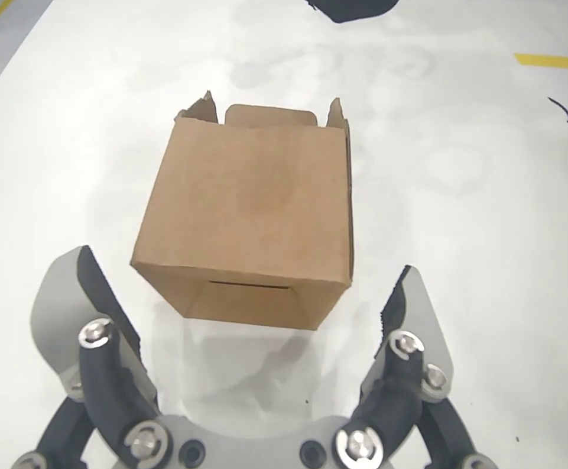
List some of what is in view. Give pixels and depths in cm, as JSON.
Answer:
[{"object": "carton", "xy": [249, 209], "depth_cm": 11.0}]

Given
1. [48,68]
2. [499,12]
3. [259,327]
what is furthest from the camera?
[499,12]

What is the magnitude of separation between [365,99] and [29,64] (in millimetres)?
374

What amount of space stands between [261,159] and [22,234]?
0.19m

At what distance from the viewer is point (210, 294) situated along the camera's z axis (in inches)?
4.80

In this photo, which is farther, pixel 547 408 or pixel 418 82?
pixel 418 82

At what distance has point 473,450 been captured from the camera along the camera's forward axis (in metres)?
0.07

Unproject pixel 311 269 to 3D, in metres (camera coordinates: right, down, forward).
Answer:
(0.009, 0.012, 0.099)

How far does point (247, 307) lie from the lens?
13.6cm

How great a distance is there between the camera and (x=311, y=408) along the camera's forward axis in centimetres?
14.5

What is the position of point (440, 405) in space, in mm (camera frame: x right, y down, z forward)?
(44, 48, 78)

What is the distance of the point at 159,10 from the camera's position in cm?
35.8

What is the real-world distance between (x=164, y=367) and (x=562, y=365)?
23.7 centimetres

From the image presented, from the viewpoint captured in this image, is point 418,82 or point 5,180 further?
point 418,82

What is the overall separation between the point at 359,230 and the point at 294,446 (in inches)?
6.56

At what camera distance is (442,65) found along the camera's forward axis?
323mm

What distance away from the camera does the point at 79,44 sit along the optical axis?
31.3cm

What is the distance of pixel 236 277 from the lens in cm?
10.0
